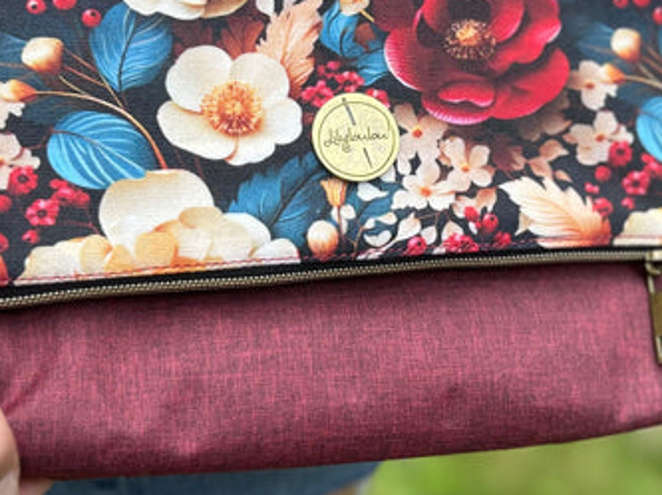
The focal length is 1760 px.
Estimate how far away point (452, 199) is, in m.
0.536
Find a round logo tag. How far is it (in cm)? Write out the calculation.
Location: (356, 138)
Edges: (321, 108), (388, 167)
Apparent span = √((388 − 321)² + (167 − 108)²) = 89 px
Real span ≈ 2.7 cm
Distance = focal length × real span / apparent span = 1760 × 2.7 / 89 = 53.4 cm
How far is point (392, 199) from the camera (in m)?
0.531
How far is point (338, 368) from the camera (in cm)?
51.9
